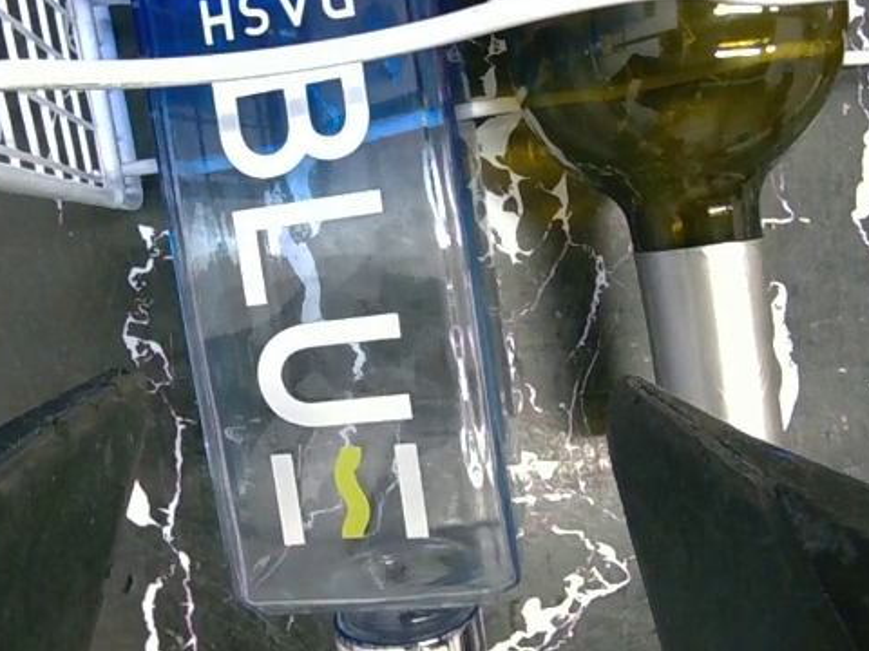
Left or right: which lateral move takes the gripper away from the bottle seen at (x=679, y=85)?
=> left
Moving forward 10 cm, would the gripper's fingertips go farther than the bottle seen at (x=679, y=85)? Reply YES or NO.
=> YES
